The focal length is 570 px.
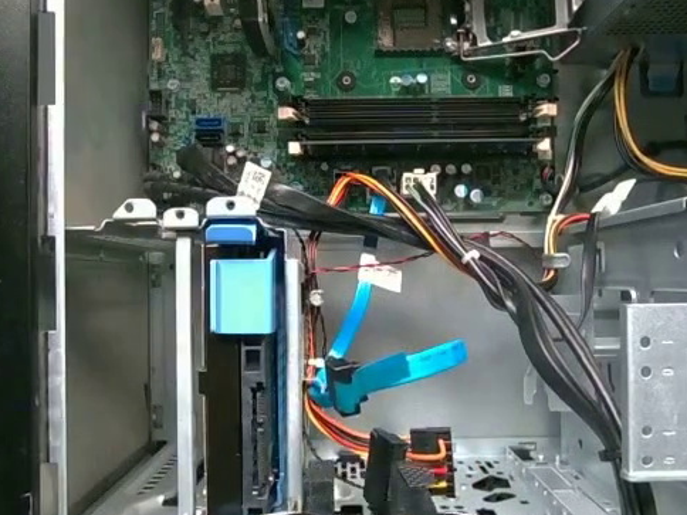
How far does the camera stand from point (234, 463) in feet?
0.650

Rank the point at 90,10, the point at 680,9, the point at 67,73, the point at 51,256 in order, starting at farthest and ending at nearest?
the point at 680,9, the point at 90,10, the point at 67,73, the point at 51,256

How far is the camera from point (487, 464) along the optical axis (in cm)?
33.1

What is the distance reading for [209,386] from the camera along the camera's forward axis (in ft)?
0.656

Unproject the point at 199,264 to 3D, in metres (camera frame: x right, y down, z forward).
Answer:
(-0.053, 0.003, 0.205)

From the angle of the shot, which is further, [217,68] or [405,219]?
[217,68]

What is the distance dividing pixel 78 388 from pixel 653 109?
359 mm

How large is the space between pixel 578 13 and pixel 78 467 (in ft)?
1.115

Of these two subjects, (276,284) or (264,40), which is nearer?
(276,284)

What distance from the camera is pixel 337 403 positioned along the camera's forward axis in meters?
0.248

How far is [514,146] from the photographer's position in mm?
319

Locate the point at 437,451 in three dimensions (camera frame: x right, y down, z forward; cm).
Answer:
(3.4, 7.0, 20.3)

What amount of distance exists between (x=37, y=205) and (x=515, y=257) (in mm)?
263

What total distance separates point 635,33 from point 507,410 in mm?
229

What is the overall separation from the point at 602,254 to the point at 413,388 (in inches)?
5.47

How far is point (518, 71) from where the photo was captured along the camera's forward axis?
0.341m

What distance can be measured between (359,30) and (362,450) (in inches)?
9.56

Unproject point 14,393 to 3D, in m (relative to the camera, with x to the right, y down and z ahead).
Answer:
(-0.107, 0.044, 0.178)

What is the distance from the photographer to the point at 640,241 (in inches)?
9.67

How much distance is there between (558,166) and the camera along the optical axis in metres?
0.342

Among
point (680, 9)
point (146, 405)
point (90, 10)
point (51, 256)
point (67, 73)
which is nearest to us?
point (51, 256)

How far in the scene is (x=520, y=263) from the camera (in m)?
0.346

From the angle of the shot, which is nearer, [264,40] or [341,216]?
[341,216]
